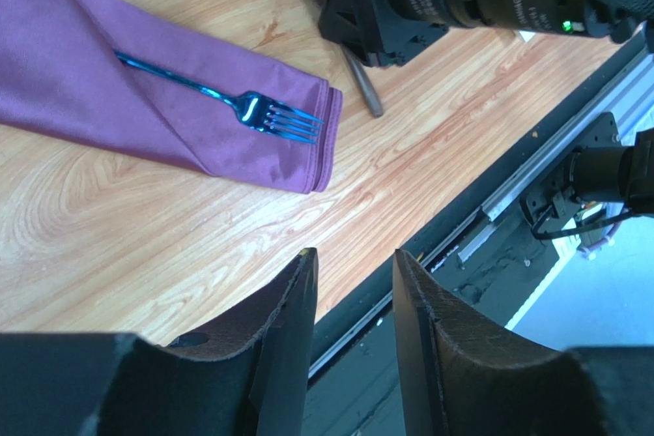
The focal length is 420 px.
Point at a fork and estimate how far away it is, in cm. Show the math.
Location: (228, 99)
Edge pixels: (116, 55), (318, 136)
Span in pixels = √((318 - 116)² + (136 - 55)²) = 218 px
Real span ≈ 13.0 cm
Depth = focal length · real span / span in pixels = 420 · 13.0 / 218 = 25.0 cm
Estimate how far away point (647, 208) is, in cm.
40.5
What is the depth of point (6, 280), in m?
0.232
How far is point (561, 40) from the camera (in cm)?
48.6
